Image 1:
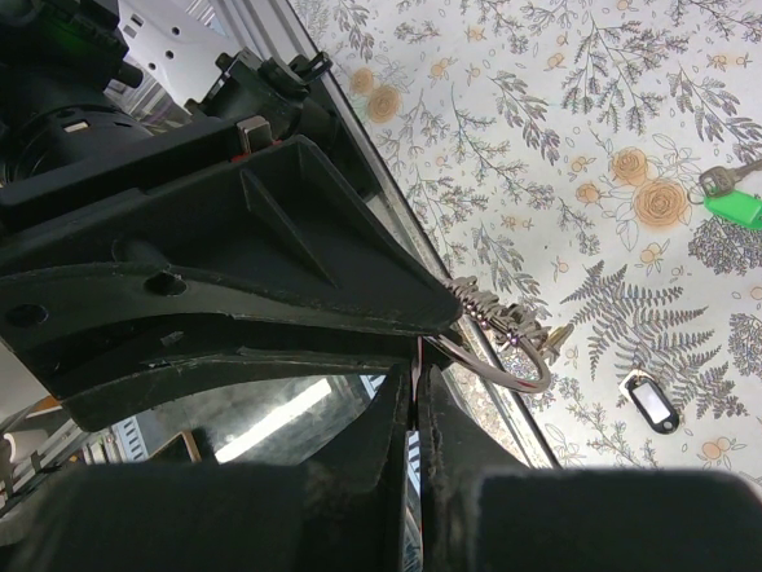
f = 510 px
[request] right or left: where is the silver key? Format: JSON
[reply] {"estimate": "right"}
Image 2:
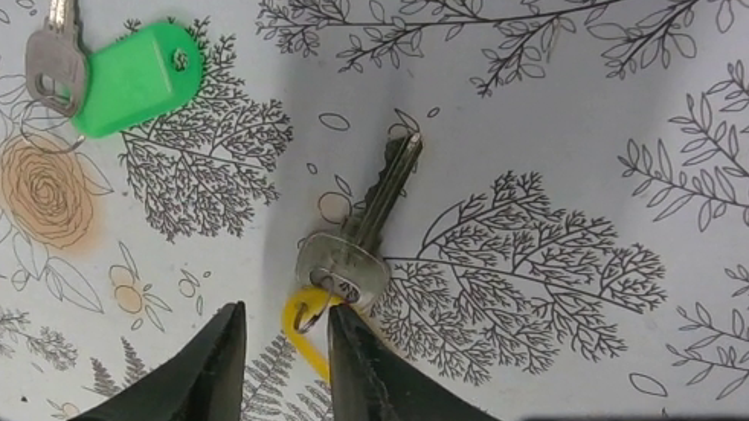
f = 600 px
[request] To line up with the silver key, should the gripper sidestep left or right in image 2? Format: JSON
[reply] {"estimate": "left"}
